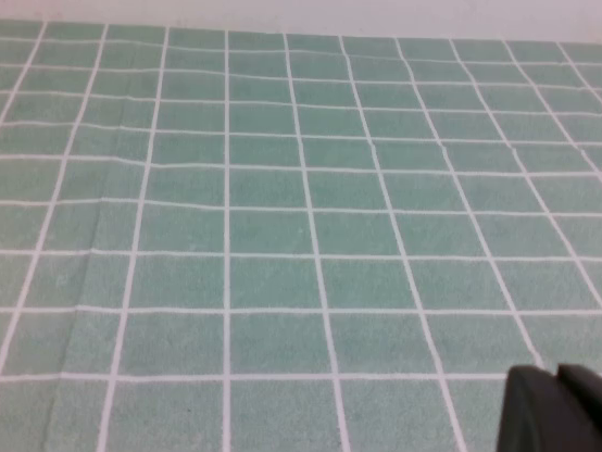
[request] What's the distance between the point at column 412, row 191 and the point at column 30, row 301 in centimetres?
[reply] 22.5cm
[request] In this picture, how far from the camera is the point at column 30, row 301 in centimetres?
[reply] 30.4cm
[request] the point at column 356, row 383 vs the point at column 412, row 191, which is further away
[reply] The point at column 412, row 191
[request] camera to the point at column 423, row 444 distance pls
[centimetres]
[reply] 26.9cm
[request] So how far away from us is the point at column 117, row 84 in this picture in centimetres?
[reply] 46.5cm
